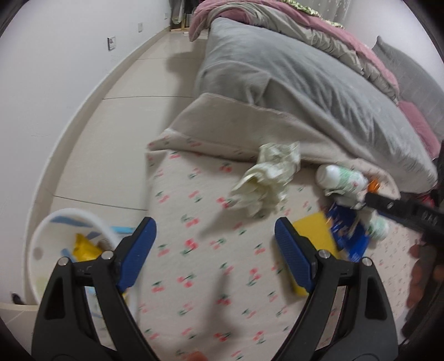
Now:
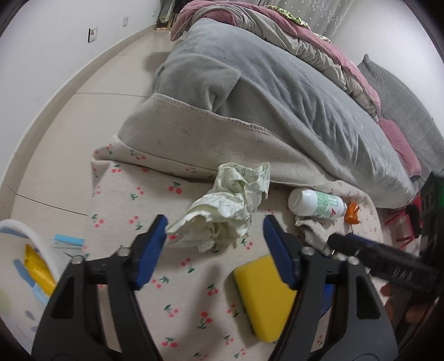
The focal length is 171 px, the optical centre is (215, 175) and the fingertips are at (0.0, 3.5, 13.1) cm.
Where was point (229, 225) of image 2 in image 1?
[273, 189]
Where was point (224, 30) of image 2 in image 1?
[250, 36]
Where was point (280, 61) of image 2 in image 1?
[298, 60]
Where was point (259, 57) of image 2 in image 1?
[282, 59]
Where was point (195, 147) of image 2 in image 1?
[241, 133]
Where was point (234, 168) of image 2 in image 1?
[273, 147]
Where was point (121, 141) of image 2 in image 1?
[178, 132]
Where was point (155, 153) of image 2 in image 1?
[209, 139]
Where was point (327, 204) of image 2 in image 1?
[348, 176]
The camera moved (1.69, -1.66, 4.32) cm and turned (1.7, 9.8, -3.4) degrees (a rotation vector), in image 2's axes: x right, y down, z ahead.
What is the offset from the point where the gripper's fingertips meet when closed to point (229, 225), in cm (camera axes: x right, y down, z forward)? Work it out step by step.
Match in image 1: (273, 189)
Lens distortion: small
Without the rotation = (273, 189) rotated by (-1.7, -9.8, 3.4) degrees = (241, 196)
Parallax in y = 196 - 225 = -29 px
Pixels from centre = 196 - 175 = 21 px
Depth = (focal length * move down - pixels from centre * move ahead) / parallax = (171 * (-1.66) - 21 * 4.32) / (-29) = (-283.86 - 90.72) / (-29) = -374.58 / (-29) = 12.9 cm
Right of the camera = (x - centre x) * depth / focal length = (229 - 215) * 12.9 / 171 = 1.1 cm
Down from the camera = (y - centre y) * depth / focal length = (225 - 175) * 12.9 / 171 = 3.8 cm
From the fingertips = (right, down, depth) - fingertips = (1.1, 3.8, 12.9) - (0.0, 3.5, 13.1) = (1.1, 0.3, -0.2) cm
If I closed now, would that point be between the fingertips? yes
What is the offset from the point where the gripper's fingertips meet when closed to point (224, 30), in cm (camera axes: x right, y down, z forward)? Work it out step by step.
Match in image 1: (250, 36)
Lens distortion: large, but it has little effect on this depth
Without the rotation = (250, 36) rotated by (-1.7, -9.8, 3.4) degrees = (227, 49)
Parallax in y = 49 - 30 = 19 px
Pixels from centre = 49 - 175 = -126 px
Depth = (focal length * move down - pixels from centre * move ahead) / parallax = (171 * (-1.66) - (-126) * 4.32) / 19 = (-283.86 - (-544.32)) / 19 = 260.46 / 19 = 13.7 cm
Right of the camera: about 1.0 cm
Down from the camera: about -15.9 cm
From the fingertips = (right, down, depth) - fingertips = (1.0, -15.9, 13.7) - (0.0, 3.5, 13.1) = (1.0, -19.4, 0.6) cm
If I closed now, would that point be between the fingertips? no
